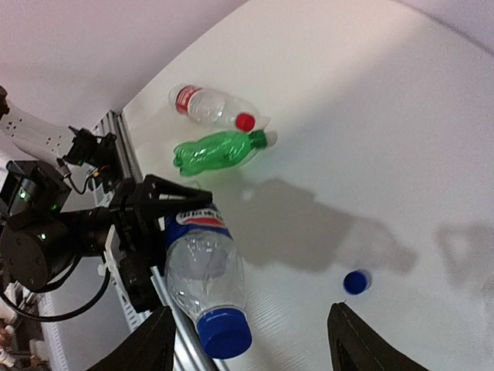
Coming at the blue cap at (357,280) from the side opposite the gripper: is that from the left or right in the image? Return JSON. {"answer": "right"}
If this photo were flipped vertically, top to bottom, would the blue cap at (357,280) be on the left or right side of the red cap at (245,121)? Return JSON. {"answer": "right"}
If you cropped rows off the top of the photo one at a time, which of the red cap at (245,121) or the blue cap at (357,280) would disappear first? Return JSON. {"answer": "the red cap"}
